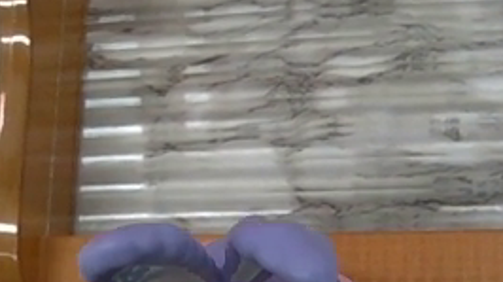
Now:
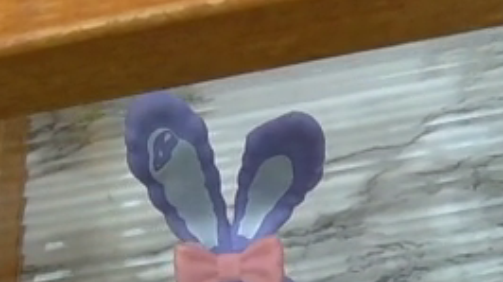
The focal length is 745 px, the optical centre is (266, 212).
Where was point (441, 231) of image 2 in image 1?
[462, 18]
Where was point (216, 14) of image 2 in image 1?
out of view
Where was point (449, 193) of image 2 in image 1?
out of view
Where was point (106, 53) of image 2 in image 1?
out of view
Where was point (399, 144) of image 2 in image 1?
out of view
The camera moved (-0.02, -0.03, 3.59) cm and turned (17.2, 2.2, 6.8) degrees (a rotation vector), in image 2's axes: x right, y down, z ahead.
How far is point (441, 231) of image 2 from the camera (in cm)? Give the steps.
In image 1: (462, 18)
Lens distortion: small
Corrected for the turn = (462, 18) rotated by (-17.2, -2.2, -6.8) degrees = (415, 227)
Shift in x = 415 − 441 = -26 px
Pixels from centre = 415 − 266 = 149 px
Depth = (focal length × move right − pixels from centre × move ahead) / shift = (745 × (-0.02) − 149 × 3.59) / (-26) = (-14.9 − 534.91) / (-26) = -549.81 / (-26) = 21.1 cm
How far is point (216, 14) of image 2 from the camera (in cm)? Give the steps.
In image 1: out of view, so can't triangulate
Estimated depth ≈ 6.0 cm
